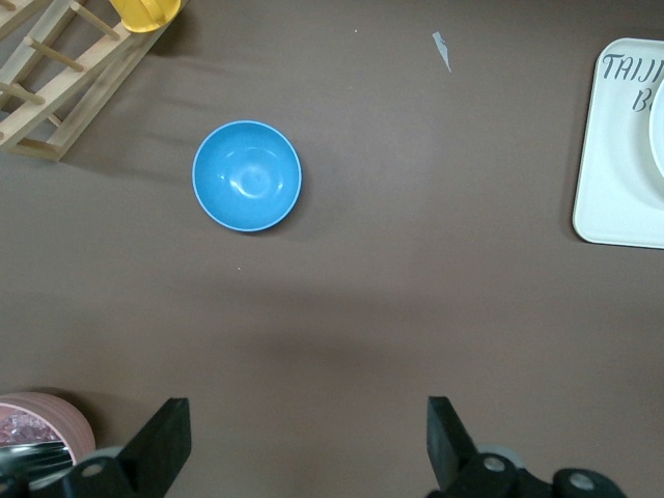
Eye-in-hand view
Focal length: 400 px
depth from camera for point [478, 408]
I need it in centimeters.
It's about 57.6 centimeters away.
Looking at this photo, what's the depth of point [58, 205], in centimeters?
Roughly 55.0 centimeters from the viewpoint.
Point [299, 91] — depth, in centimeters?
53.1 centimeters or so.
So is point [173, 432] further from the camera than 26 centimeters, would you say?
no
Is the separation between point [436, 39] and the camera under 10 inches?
no
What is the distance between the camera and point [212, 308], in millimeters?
Somewhere near 564 millimeters.
